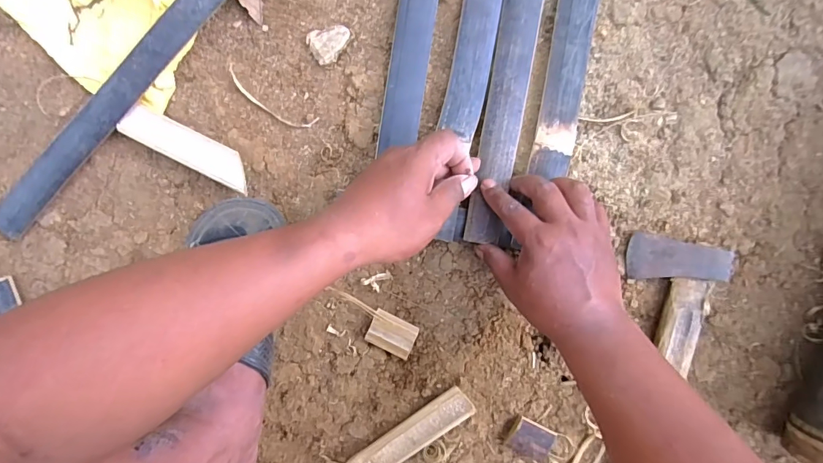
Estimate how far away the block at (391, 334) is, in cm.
44.7
